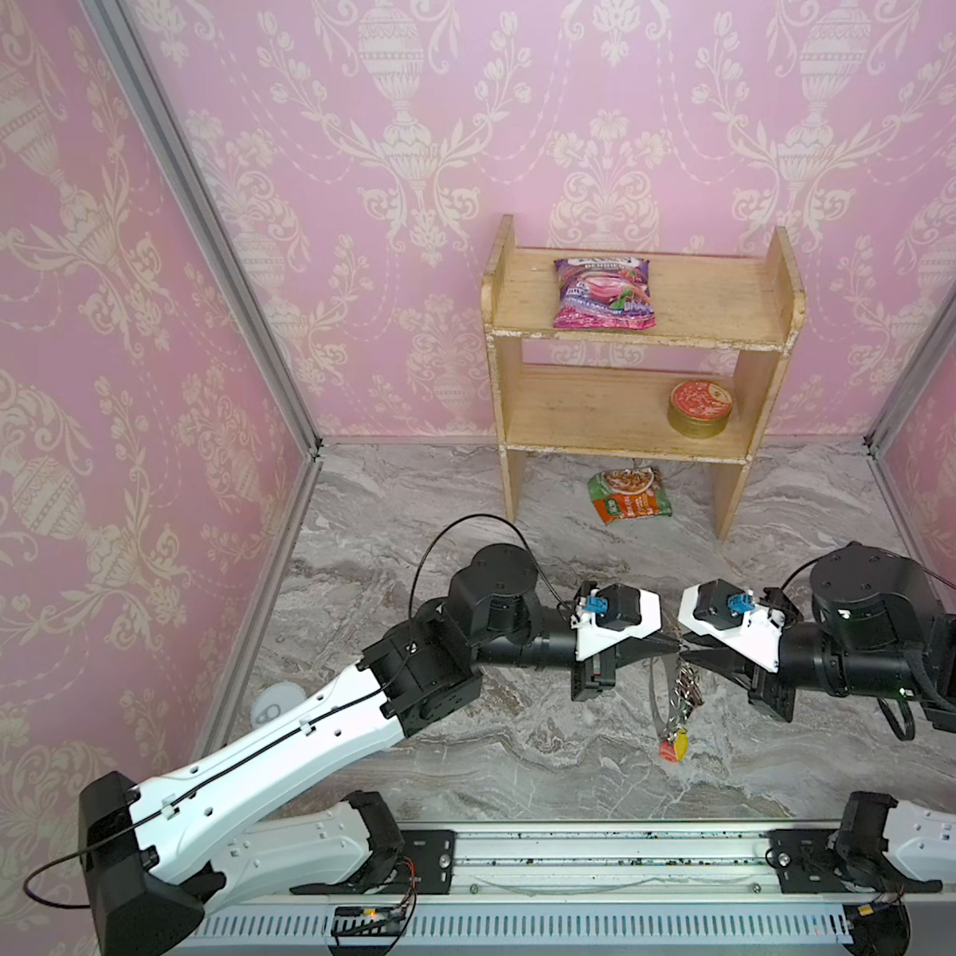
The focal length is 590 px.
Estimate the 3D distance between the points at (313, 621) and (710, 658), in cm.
70.2
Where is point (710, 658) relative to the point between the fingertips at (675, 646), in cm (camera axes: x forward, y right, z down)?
-4.9, 2.2, -0.2
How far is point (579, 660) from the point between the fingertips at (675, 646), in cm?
10.5
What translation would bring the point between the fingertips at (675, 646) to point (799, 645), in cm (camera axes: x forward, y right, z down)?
-9.9, 8.1, -2.6
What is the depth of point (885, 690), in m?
0.443
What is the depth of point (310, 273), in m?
0.990
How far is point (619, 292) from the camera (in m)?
0.769
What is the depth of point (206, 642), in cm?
92.3
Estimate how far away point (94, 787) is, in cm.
41.4
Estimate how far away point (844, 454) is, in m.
1.220
